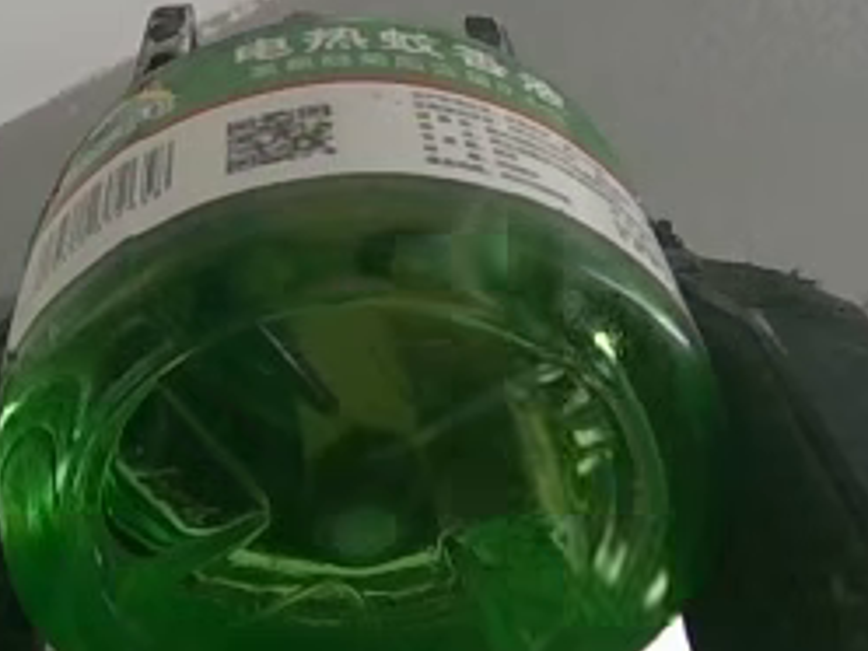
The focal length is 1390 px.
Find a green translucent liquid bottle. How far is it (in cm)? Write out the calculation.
Position in the image: (355, 425)
Edge pixels: (5, 390), (712, 390)
Span in pixels = 712 - 5 = 707 px
True span ≈ 3.9 cm
Depth = focal length × true span / span in pixels = 1390 × 3.9 / 707 = 7.7 cm
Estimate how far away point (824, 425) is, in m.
0.07
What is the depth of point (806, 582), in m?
0.07
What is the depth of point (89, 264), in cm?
7.6
